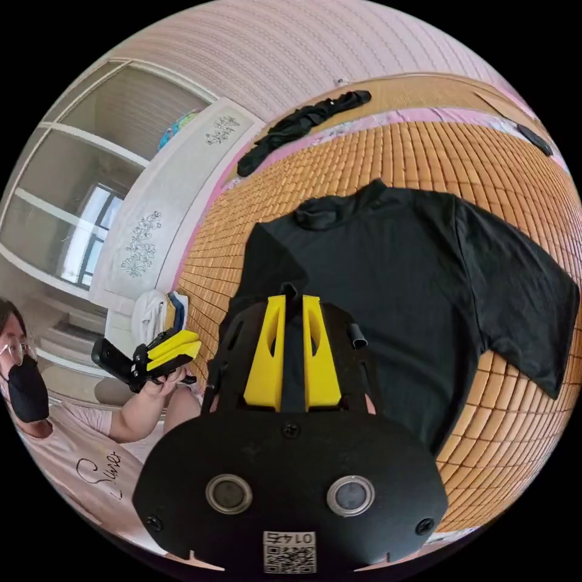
Taking the surface at 318,390 as the reference, the surface at 388,168 is farther away by 18.3cm.
A string stretched from the surface at 426,236 to the surface at 240,181 would measure 87.9cm.
Out of the surface at 376,303 and the surface at 324,225, closest to the camera is the surface at 376,303.
The camera sees the surface at 426,236 at a depth of 17.9cm.
Of the surface at 240,181 and the surface at 144,296, the one with the larger depth is the surface at 240,181.
